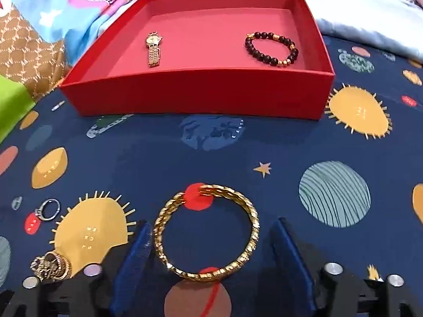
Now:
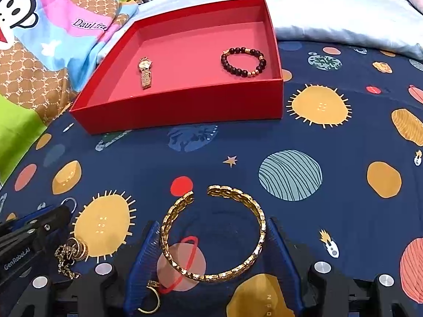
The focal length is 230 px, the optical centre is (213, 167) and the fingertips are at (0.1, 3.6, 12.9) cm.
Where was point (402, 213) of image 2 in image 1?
out of view
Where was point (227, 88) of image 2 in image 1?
[254, 75]
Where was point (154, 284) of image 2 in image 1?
out of view
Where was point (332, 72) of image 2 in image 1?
[365, 75]
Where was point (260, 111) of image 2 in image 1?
[295, 109]
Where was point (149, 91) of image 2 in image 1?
[157, 69]
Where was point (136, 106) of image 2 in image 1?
[141, 85]
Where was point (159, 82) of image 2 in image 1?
[170, 60]
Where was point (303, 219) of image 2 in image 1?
[348, 249]
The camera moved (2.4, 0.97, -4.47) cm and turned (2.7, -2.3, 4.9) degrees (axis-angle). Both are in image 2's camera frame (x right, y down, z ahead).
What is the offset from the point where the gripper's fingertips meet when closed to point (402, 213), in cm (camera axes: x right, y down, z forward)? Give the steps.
In image 1: out of view, so can't triangulate
Depth by eye: about 12.5 cm
Right of the camera: about 14.1 cm
Down from the camera: about 3.4 cm
From the fingertips = (right, down, depth) - fingertips = (14.1, 3.4, 12.5) - (0.1, 3.6, 12.9) = (14.0, -0.2, -0.4) cm
If I closed now, would that point be between the fingertips? no
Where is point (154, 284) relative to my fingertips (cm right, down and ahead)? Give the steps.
In image 1: out of view, so can't triangulate
Depth by eye: about 13.7 cm
Right of the camera: about -4.0 cm
Down from the camera: about 7.9 cm
From the fingertips = (right, down, depth) - fingertips = (-4.0, 7.9, 13.7) - (0.1, 3.6, 12.9) = (-4.1, 4.3, 0.8) cm
If I closed now, would that point be between the fingertips? no
